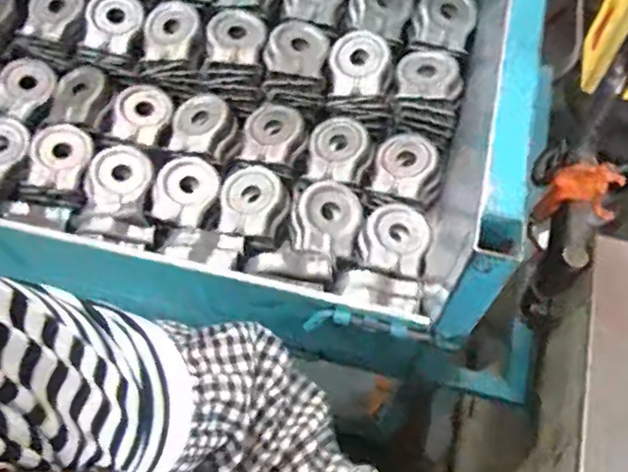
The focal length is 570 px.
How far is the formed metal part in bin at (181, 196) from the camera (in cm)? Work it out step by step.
Endpoints: (185, 156), (185, 227)
Real size ~ 11.4 cm
Size in pixels = 227 - 156 = 71 px
Depth = focal length * real size / size in pixels = 570 * 11.4 / 71 = 91.5 cm
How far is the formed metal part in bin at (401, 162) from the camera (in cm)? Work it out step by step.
Endpoints: (413, 133), (398, 197)
Real size ~ 10.5 cm
Size in pixels = sqrt((413 - 398)**2 + (197 - 133)**2) = 66 px
Depth = focal length * real size / size in pixels = 570 * 10.5 / 66 = 90.7 cm
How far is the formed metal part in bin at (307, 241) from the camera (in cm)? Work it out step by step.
Endpoints: (344, 184), (278, 276)
Real size ~ 17.0 cm
Size in pixels = sqrt((344 - 278)**2 + (276 - 184)**2) = 113 px
Depth = focal length * real size / size in pixels = 570 * 17.0 / 113 = 85.8 cm
